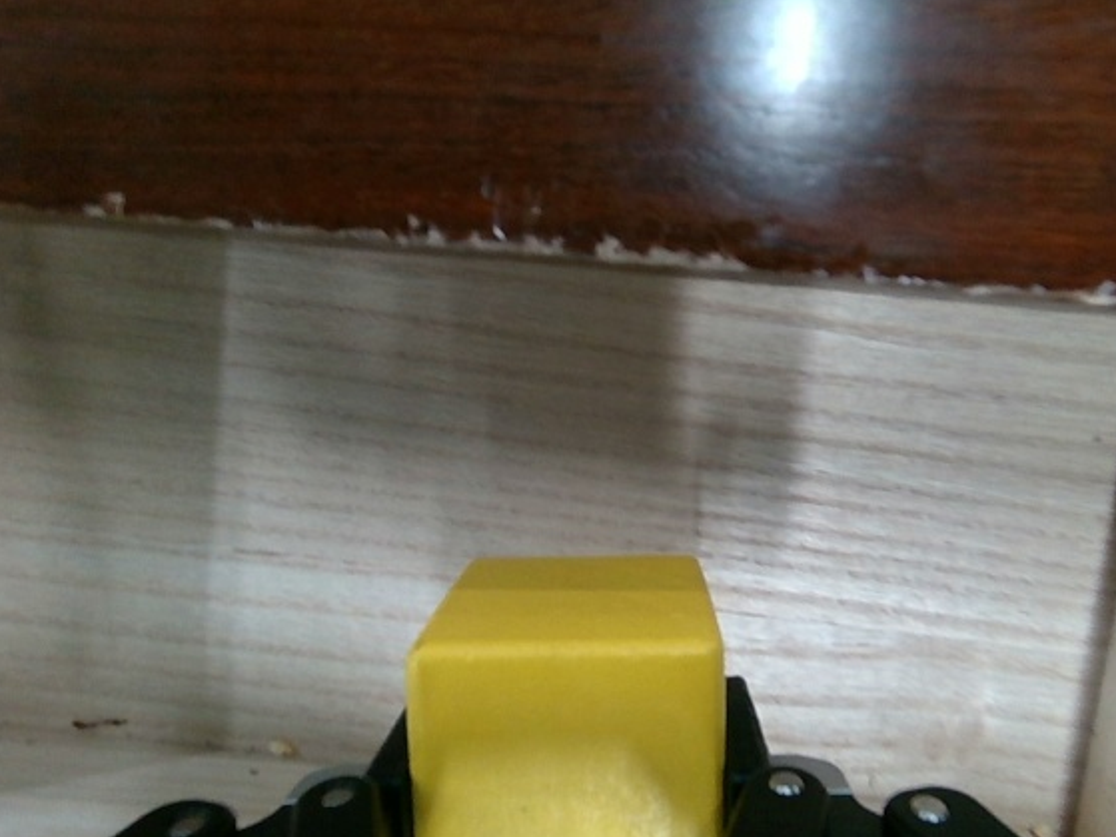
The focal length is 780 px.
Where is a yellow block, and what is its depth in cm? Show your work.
Pixel: (567, 676)
Edges: (410, 734), (723, 734)
Size in the image = 723 - 410 = 313 px
True size ≈ 5.0 cm
Distance = focal length * true size / size in the image = 780 * 5.0 / 313 = 12.5 cm
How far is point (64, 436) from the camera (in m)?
0.20
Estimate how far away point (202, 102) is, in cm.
10.8
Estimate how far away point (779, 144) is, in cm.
10.6
